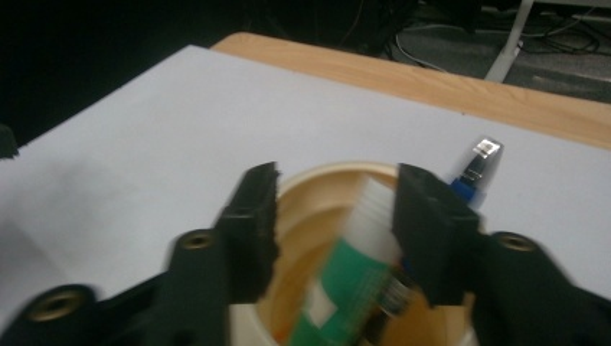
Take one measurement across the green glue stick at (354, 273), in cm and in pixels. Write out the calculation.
True size: about 2.3 cm
Edge pixels: (327, 259), (382, 288)
Apparent size = sqrt((382 - 327)^2 + (288 - 259)^2) = 62 px
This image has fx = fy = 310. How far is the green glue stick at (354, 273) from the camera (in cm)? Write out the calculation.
Depth = focal length * true size / apparent size = 310 * 2.3 / 62 = 11.5 cm
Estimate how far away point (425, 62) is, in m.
1.50
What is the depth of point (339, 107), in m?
0.33
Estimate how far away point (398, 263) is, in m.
0.11
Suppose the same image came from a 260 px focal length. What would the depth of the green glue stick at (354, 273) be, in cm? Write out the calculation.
Depth = focal length * true size / apparent size = 260 * 2.3 / 62 = 9.6 cm
